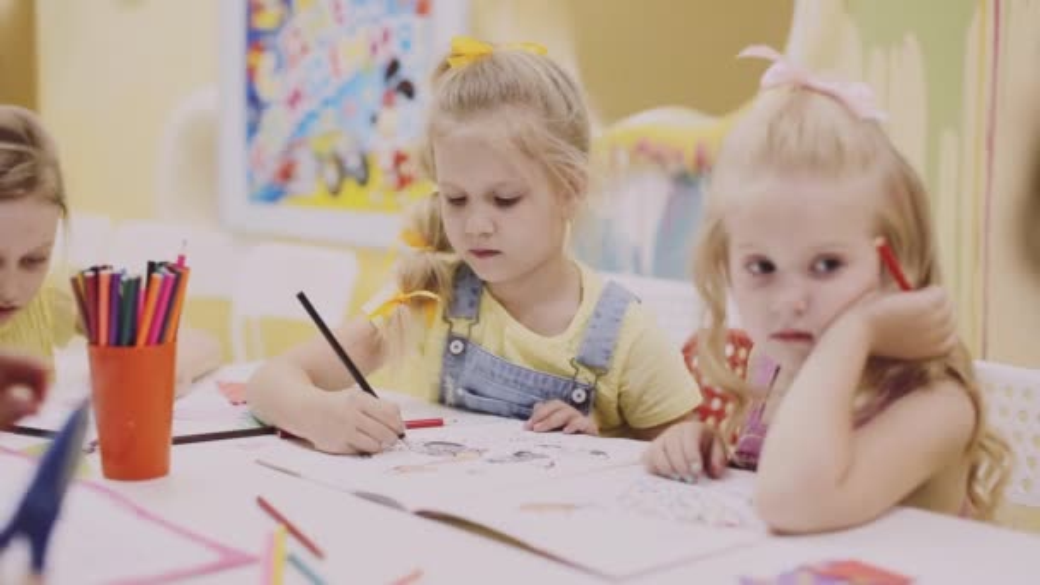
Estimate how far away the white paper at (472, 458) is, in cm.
102.3
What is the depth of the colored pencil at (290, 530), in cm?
80.0
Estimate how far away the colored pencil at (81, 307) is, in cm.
93.1
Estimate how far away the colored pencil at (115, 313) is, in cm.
92.2
